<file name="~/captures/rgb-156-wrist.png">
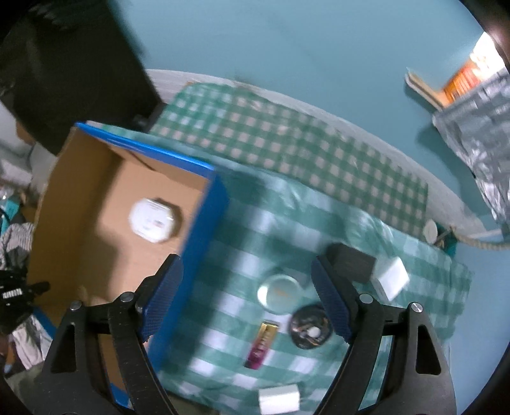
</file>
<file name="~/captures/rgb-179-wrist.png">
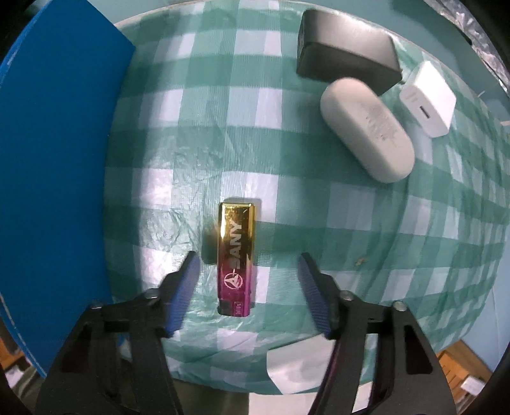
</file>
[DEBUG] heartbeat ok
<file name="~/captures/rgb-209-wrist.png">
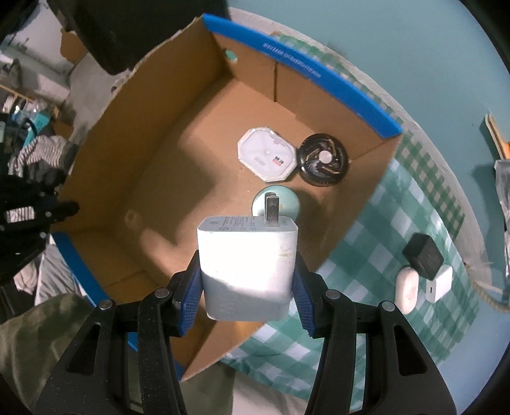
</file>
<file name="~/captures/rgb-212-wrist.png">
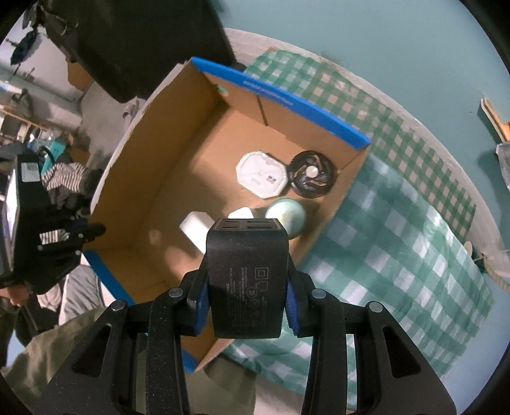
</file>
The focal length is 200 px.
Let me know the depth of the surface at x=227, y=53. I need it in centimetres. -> 80.2 cm
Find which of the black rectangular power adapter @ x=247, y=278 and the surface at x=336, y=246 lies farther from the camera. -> The surface at x=336, y=246
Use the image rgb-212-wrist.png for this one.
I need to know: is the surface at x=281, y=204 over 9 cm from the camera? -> Yes
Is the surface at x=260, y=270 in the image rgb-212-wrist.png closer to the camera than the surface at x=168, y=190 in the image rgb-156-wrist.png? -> Yes
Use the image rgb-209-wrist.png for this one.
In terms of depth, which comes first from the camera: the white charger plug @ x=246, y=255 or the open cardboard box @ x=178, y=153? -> The white charger plug
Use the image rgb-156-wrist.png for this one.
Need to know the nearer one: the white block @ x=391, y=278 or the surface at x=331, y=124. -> The white block @ x=391, y=278
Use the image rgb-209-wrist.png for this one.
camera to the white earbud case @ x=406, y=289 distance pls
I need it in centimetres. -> 18.6 cm
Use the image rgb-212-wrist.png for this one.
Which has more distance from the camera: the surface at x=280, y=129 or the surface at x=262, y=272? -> The surface at x=280, y=129
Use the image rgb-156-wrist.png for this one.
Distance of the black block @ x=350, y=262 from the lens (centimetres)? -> 20.4 cm
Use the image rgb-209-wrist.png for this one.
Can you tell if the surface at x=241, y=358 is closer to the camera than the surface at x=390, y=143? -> No
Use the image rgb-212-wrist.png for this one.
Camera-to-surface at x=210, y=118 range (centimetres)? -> 29.5 cm
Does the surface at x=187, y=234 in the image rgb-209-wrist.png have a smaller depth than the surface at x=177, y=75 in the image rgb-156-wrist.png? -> Yes
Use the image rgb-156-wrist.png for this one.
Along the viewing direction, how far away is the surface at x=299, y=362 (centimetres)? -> 21.4 cm
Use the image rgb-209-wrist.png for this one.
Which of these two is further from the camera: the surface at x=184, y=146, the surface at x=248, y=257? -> The surface at x=184, y=146
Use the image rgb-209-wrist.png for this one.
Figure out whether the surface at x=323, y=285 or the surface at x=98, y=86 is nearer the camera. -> The surface at x=323, y=285
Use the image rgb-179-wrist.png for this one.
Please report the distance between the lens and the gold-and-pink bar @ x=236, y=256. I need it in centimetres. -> 11.8 cm
